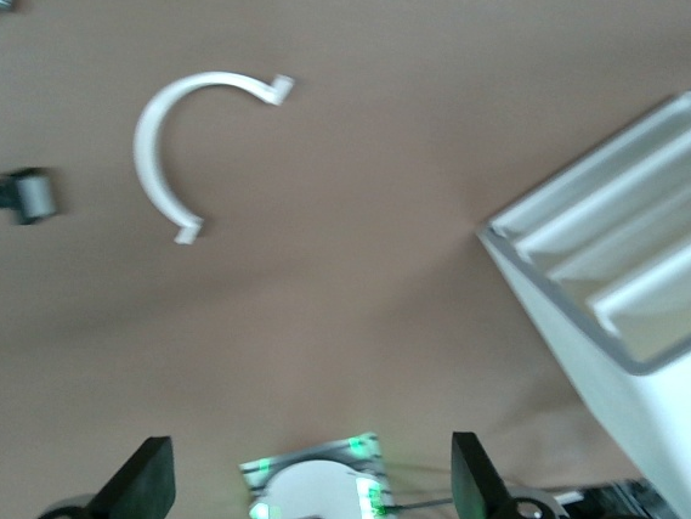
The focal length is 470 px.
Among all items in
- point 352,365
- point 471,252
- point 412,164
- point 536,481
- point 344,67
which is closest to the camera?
point 344,67

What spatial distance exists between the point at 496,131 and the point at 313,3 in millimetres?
227

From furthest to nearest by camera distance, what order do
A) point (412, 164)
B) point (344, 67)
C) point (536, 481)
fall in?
1. point (536, 481)
2. point (412, 164)
3. point (344, 67)

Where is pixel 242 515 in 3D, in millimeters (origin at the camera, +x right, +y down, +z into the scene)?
(-154, 383, 695)

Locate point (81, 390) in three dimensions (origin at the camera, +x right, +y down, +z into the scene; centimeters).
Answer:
(-32.3, 16.1, 57.1)

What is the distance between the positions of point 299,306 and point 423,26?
1.077ft

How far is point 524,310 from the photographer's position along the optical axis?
607 mm

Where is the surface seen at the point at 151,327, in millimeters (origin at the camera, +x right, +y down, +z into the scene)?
(-227, 80, 548)

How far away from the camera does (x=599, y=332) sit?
0.341 meters

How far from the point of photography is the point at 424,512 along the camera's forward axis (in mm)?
742

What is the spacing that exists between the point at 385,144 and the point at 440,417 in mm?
394

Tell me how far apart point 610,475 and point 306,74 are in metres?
0.780

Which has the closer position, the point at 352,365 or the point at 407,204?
the point at 407,204

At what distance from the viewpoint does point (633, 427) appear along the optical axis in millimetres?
383

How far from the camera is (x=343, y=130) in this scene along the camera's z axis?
0.484 metres

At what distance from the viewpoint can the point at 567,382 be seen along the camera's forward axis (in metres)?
0.667

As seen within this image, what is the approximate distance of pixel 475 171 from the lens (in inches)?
20.49

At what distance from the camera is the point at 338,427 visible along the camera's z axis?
25.46 inches

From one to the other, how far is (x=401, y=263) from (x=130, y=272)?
0.306 meters

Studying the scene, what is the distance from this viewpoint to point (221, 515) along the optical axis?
689 millimetres

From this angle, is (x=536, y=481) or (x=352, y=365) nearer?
(x=352, y=365)

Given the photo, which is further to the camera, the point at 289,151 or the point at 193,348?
the point at 193,348

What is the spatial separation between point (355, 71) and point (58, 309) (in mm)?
414
